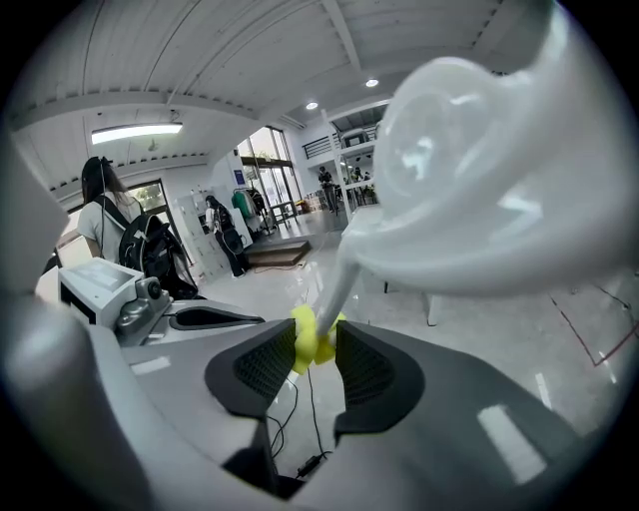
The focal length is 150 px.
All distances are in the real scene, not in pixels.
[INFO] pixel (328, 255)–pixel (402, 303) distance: 155cm
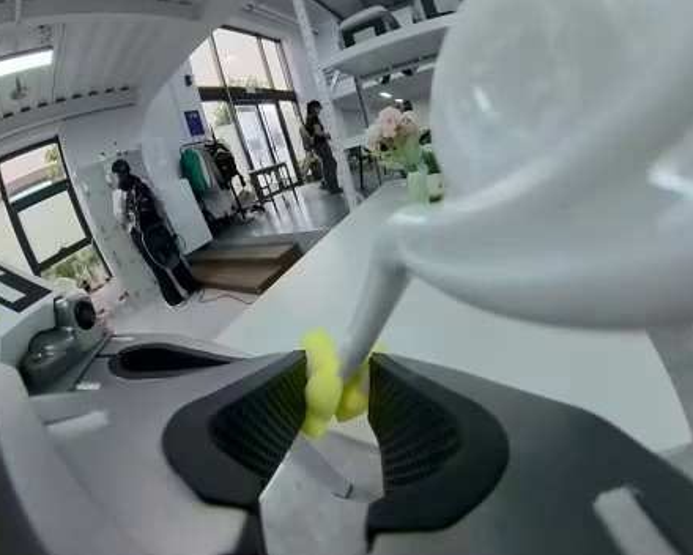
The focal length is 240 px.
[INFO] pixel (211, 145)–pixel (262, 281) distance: 275cm
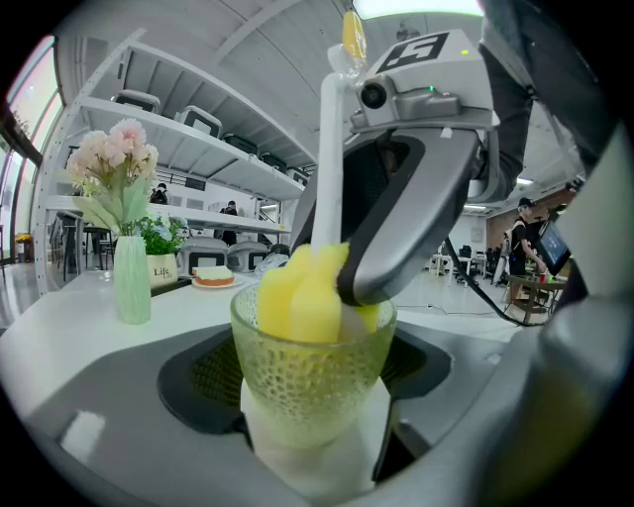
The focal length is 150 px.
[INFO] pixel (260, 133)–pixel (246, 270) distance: 117cm
